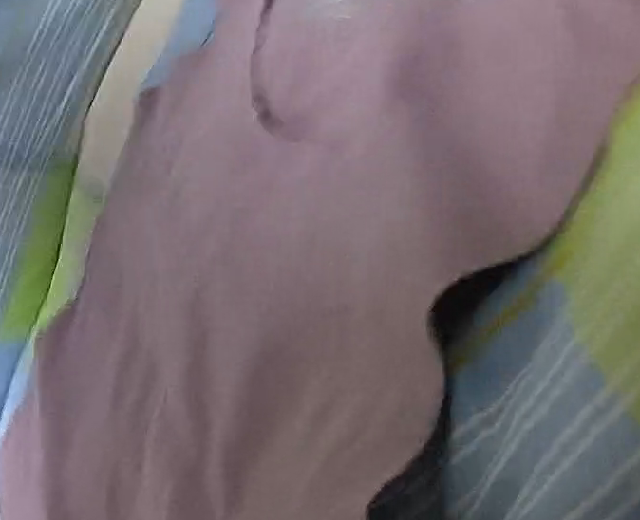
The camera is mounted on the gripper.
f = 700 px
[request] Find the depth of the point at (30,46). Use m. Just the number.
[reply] 0.493
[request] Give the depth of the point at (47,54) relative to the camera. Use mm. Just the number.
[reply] 501
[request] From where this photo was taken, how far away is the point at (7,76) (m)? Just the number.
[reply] 0.491
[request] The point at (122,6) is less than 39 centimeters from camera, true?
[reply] No
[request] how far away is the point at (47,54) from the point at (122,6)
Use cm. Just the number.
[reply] 6.9
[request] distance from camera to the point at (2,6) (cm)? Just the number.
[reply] 47.0
